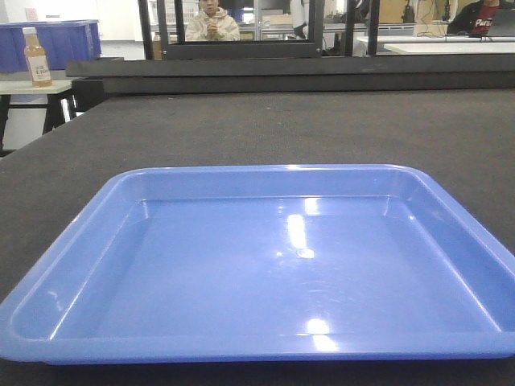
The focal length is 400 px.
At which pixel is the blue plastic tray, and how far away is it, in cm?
(368, 261), 32.0 cm
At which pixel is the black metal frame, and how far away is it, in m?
(313, 48), 1.699 m
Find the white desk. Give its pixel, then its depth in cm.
(402, 43), 302.9 cm
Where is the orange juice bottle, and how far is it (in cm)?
(40, 74), 139.4 cm
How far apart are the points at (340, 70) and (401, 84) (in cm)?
15.7
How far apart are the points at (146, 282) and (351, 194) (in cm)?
23.5
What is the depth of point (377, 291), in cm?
28.6
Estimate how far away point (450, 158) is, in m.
0.55
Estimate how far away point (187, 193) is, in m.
0.43
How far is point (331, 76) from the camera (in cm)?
96.4
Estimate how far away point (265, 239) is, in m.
0.36
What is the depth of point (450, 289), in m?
0.29
